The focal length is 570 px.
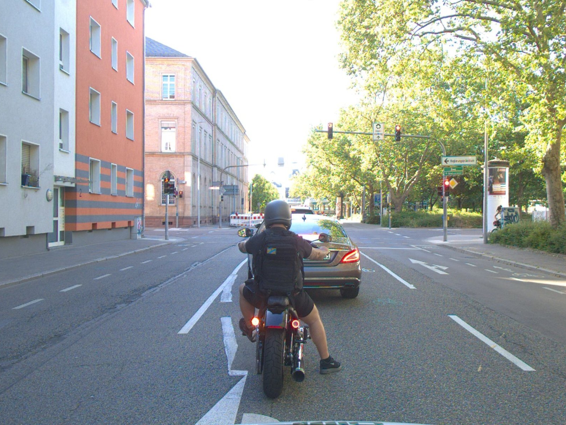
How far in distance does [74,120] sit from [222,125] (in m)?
45.2

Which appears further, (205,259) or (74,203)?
(74,203)

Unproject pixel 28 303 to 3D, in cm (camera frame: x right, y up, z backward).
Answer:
(-441, -150, -1010)

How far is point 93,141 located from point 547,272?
17873 millimetres

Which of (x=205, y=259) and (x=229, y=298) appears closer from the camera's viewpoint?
(x=229, y=298)

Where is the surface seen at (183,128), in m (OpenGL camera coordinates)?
(-8.42, 6.76, -48.55)

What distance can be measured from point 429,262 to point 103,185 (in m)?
14.7

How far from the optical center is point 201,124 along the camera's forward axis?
177 ft

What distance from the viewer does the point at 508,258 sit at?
62.1ft

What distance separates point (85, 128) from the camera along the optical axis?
23.0m

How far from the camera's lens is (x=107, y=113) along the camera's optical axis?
25.6 metres

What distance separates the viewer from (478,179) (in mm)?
60862

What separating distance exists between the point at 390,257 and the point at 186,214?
104 ft

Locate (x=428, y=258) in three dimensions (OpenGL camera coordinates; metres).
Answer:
(4.90, -1.48, -18.99)

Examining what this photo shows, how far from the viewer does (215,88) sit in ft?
195

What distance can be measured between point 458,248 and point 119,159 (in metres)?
16.1

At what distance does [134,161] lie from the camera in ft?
98.2

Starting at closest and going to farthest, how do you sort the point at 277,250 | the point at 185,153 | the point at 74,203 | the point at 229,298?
the point at 277,250 < the point at 229,298 < the point at 74,203 < the point at 185,153

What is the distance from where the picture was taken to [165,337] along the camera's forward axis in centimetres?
707

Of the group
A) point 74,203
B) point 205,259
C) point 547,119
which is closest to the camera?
point 205,259

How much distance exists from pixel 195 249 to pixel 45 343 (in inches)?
657

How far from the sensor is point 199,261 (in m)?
18.1

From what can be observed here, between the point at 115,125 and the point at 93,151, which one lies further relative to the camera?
the point at 115,125
